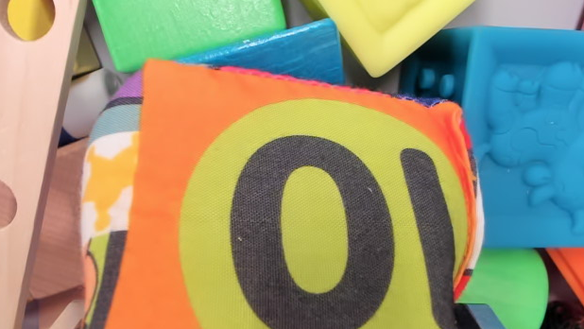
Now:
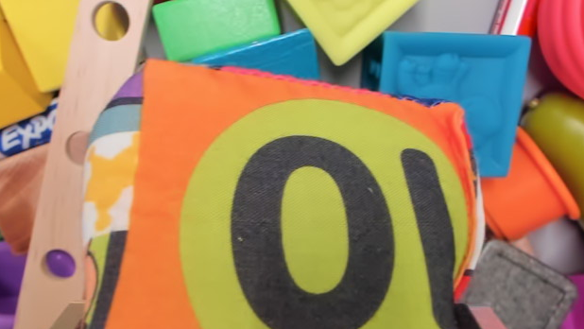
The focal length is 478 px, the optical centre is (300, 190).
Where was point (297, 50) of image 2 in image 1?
[312, 54]
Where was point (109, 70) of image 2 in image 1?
[24, 84]
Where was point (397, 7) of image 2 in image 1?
out of view
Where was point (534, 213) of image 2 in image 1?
out of view
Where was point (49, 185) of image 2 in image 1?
out of view
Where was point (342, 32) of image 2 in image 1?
[383, 26]
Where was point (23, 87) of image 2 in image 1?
out of view
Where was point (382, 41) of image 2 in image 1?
[444, 39]
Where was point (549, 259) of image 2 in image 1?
out of view
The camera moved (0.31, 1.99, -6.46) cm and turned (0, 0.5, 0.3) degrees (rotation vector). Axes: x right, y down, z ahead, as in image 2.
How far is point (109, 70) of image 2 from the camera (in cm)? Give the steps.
In image 1: (24, 84)
Lens distortion: small
Corrected for the turn = (24, 84) rotated by (0, -0.5, -0.3) degrees = (18, 85)
Shift in x = 18 - 109 = -91 px
Pixels from centre = 18 - 300 = -282 px
Depth = (focal length · move right - pixels from centre · move ahead) / shift = (478 · 0.31 - (-282) · (-6.46)) / (-91) = (148.18 - 1821.72) / (-91) = -1673.54 / (-91) = 18.4 cm
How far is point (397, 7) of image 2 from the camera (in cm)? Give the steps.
In image 1: out of view, so can't triangulate
Depth ≈ 18.2 cm
